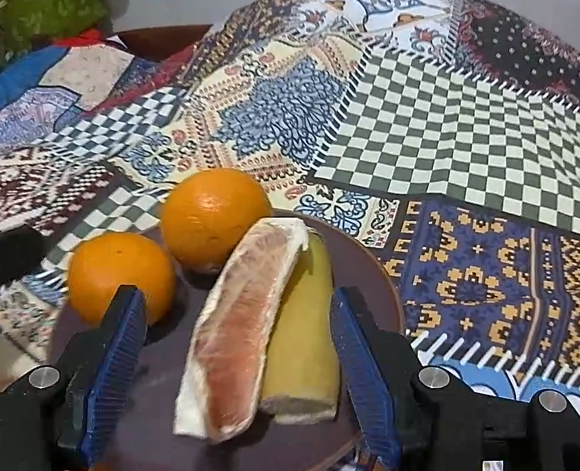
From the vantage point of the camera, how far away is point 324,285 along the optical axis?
0.706ft

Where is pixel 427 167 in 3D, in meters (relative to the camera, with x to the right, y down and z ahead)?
(0.108, -0.051, 0.314)

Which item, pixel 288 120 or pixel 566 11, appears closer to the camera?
pixel 288 120

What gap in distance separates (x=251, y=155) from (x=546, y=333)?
0.803 ft

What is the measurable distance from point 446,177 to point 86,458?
0.294 meters

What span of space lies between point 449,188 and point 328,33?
0.223m

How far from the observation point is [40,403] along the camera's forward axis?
6.4cm

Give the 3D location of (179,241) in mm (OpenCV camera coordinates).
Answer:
(-62, 4, 231)

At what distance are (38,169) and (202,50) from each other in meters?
0.281

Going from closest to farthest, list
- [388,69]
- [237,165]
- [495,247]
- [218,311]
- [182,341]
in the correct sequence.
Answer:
[218,311] → [182,341] → [495,247] → [237,165] → [388,69]

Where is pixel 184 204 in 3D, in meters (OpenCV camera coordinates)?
(-0.058, -0.017, 0.229)

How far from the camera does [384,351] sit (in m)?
0.091

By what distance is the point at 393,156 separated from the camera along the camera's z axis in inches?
12.99

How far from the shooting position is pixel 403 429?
0.070 m

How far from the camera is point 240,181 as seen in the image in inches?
9.20

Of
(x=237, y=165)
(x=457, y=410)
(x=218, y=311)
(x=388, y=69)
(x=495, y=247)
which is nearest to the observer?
(x=457, y=410)

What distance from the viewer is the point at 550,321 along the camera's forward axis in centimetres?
20.0

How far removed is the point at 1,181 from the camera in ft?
1.101

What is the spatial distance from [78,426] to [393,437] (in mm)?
57

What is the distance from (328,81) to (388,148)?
92mm

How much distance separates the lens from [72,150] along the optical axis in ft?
1.290

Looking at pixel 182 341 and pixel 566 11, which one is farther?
pixel 566 11

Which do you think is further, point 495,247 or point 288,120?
point 288,120
